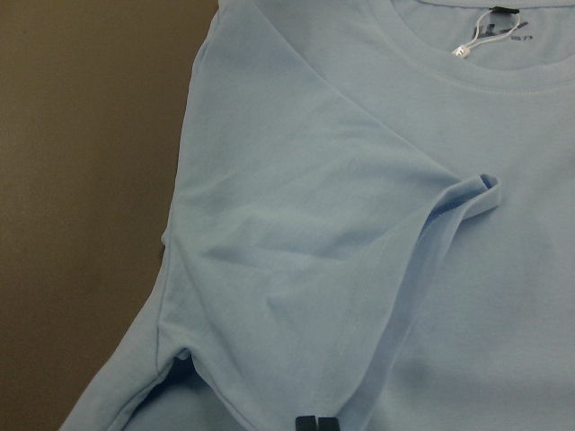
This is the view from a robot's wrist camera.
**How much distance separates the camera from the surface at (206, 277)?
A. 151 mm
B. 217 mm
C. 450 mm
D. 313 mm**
B. 217 mm

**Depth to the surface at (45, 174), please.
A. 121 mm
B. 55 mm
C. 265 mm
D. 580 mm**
C. 265 mm

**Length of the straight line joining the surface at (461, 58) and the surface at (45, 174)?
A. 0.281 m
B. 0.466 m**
A. 0.281 m

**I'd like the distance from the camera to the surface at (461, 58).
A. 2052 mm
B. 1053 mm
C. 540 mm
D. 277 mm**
D. 277 mm

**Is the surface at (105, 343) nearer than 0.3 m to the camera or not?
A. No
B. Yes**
B. Yes

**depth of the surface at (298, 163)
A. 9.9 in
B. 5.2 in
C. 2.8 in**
A. 9.9 in

